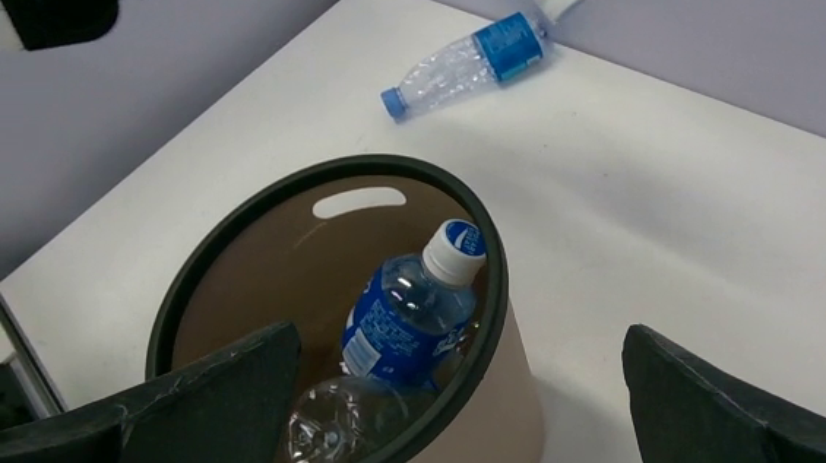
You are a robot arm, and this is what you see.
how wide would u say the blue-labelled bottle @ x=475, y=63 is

6.6 centimeters

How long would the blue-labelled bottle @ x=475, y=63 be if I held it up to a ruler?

21.3 centimeters

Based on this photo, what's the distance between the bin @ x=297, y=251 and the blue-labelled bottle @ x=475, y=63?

43.8 centimeters

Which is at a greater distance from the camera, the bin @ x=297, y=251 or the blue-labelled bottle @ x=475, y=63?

the blue-labelled bottle

